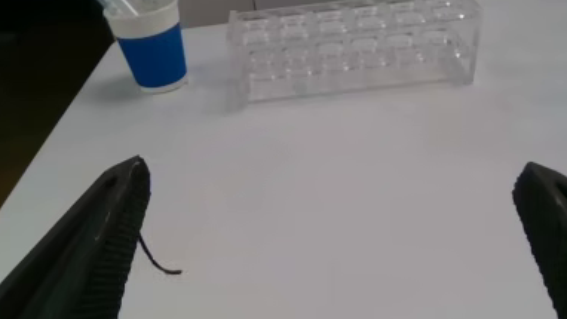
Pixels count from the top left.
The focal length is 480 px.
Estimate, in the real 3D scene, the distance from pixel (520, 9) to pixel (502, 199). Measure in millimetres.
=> roughly 366 millimetres
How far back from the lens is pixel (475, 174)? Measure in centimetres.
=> roughly 37.0 centimetres
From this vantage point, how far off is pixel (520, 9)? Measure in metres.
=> roughly 0.606 metres
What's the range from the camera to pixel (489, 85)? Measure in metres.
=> roughly 0.472 metres
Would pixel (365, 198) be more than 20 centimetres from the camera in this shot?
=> yes
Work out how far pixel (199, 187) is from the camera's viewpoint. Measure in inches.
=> roughly 15.7 inches
